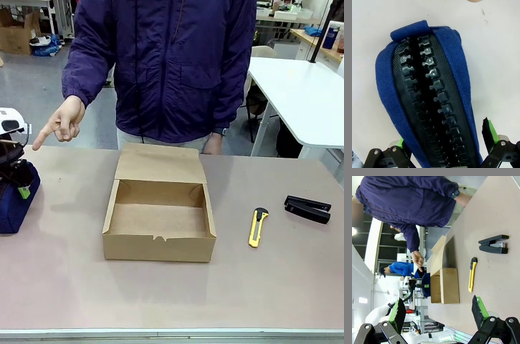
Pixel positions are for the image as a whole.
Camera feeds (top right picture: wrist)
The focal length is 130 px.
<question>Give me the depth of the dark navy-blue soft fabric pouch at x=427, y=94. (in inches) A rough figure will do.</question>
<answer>I'd say 3 inches.</answer>
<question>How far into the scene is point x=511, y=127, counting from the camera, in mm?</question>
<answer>209 millimeters or so.</answer>
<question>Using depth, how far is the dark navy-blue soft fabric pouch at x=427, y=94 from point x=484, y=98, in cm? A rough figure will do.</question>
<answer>It's about 13 centimeters.</answer>
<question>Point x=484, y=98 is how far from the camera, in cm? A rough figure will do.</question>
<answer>About 19 centimeters from the camera.</answer>
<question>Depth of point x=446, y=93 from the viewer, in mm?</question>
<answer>I'd estimate 82 millimeters.</answer>
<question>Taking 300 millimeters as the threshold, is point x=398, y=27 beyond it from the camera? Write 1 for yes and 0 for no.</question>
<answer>0</answer>
